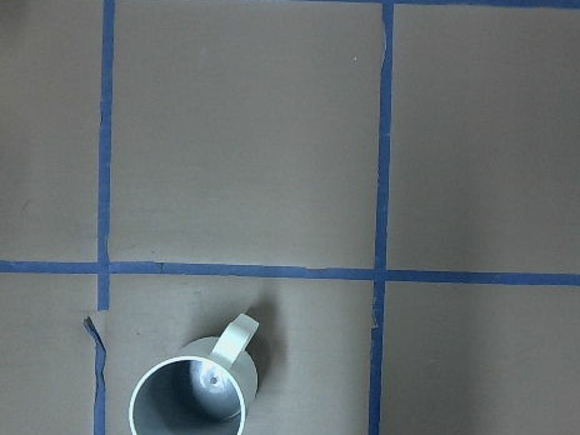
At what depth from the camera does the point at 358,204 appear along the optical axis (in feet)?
1.64

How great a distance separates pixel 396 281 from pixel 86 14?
0.35 m

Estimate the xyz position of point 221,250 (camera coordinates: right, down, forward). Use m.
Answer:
(-0.059, 0.029, 0.508)

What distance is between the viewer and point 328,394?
0.50 m

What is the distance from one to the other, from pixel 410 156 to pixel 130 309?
0.913 ft

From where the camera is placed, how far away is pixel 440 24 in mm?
499

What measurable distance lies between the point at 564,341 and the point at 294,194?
0.883 feet

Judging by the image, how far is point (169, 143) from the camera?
513 mm

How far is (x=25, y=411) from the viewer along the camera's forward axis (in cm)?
51.7

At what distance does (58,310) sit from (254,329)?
0.585 ft

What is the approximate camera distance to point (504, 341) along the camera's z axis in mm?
491

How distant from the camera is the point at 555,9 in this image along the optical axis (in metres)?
0.49

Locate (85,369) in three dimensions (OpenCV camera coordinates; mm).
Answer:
(-179, 134, 514)

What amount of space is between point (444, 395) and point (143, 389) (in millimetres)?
254

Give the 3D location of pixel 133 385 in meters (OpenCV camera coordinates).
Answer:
(-0.138, 0.148, 0.512)

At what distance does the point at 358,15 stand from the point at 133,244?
0.912ft

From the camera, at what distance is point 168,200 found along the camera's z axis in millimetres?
512

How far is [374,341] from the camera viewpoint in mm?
498
